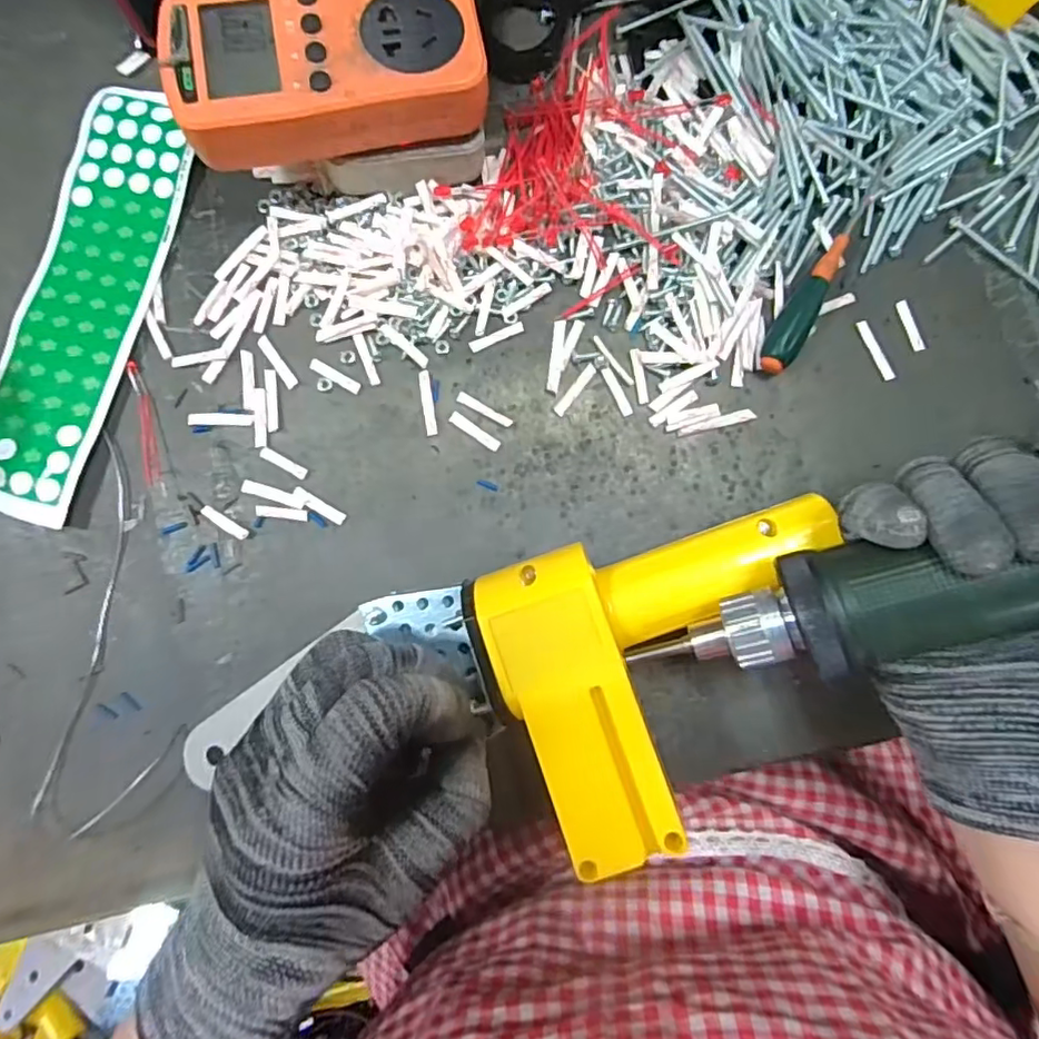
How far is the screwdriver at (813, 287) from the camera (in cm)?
32.0
